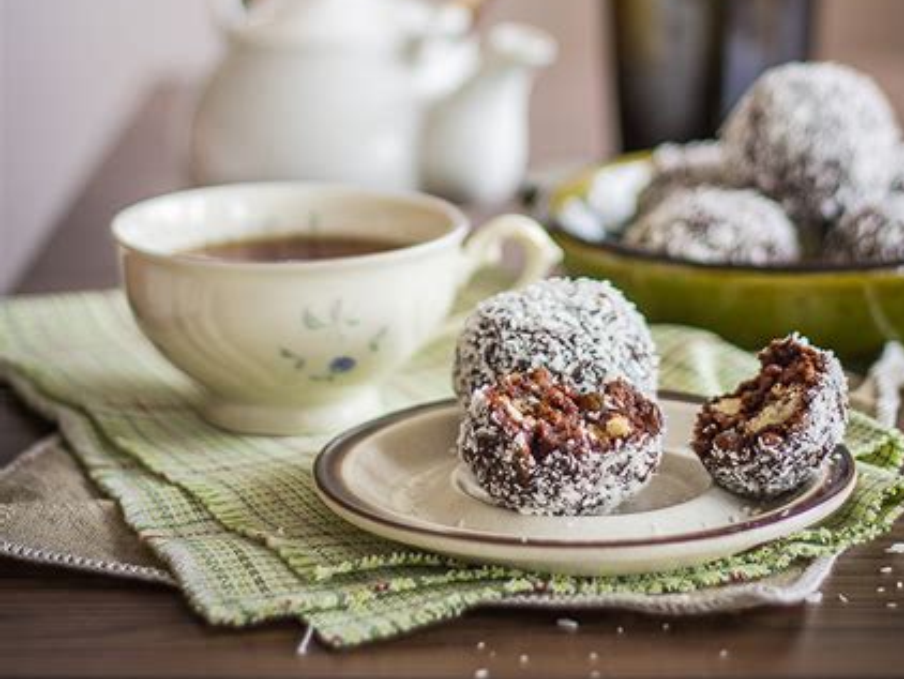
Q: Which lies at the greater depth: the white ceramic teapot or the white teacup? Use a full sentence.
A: When the white ceramic teapot and the white teacup are compared by camera distance, the farther is the white ceramic teapot.
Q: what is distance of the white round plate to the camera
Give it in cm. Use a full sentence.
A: Along the camera's viewing axis, the white round plate is 73.4 cm out.
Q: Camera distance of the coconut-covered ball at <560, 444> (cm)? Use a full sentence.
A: The range from the camera to the coconut-covered ball at <560, 444> is 75.4 cm.
